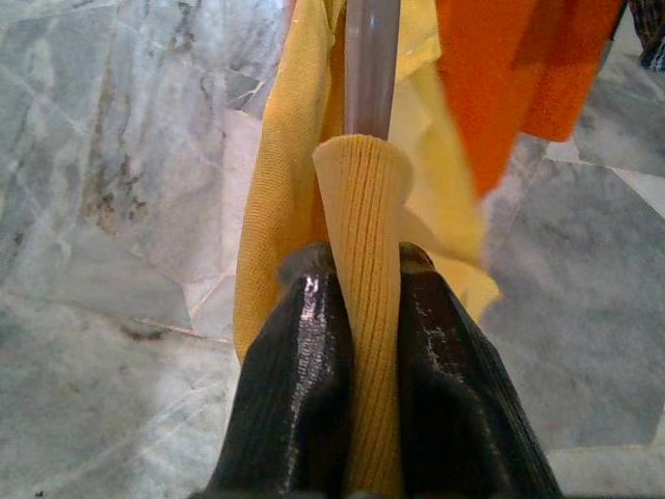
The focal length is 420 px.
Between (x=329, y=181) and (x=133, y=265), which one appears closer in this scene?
(x=329, y=181)

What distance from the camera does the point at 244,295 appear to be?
0.099 metres

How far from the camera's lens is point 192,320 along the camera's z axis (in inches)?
29.09

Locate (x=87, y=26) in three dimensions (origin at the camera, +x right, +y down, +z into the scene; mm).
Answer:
(-640, -568, 1083)

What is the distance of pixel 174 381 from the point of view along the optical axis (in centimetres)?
70.1

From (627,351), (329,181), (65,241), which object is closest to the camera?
(329,181)

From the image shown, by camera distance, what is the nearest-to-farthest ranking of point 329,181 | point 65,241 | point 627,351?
point 329,181
point 627,351
point 65,241

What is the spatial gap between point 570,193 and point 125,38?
1.092m

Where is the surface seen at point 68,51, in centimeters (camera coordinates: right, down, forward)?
(-67.1, -48.9, 105.2)

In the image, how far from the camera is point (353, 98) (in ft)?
0.287

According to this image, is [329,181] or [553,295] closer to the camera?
[329,181]

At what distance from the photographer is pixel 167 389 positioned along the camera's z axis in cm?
69.7

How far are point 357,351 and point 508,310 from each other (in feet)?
2.343

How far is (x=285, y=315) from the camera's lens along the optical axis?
2.48 inches

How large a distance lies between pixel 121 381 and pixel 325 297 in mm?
773

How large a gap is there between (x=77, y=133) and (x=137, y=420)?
2.131ft

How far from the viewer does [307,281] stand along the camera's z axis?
0.067 meters

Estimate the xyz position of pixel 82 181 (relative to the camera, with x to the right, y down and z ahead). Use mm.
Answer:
(-532, -134, 883)

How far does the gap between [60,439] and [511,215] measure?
865 millimetres

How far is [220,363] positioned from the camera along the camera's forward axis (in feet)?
2.315

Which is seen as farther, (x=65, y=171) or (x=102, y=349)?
(x=65, y=171)

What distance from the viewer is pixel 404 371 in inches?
2.37
